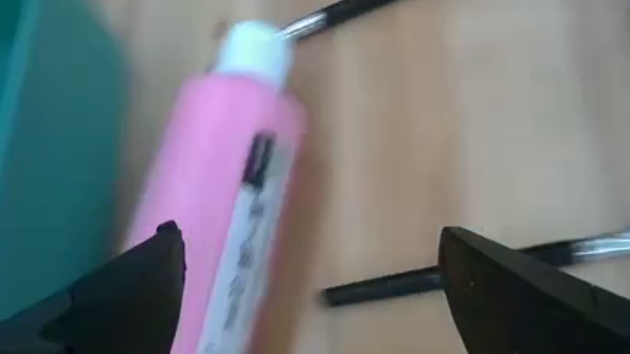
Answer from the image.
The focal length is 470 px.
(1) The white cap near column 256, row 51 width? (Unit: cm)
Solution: ~2.7 centimeters
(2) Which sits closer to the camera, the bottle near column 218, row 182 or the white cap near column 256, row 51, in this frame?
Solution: the bottle
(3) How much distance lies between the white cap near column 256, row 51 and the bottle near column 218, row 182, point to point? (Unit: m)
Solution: ~0.054 meters
